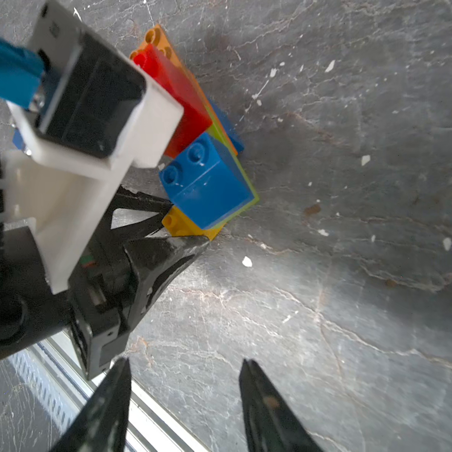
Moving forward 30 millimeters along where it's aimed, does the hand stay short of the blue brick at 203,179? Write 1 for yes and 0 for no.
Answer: 1
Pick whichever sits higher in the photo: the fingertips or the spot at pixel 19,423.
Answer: the fingertips
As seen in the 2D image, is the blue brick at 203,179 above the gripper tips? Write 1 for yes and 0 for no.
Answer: 1
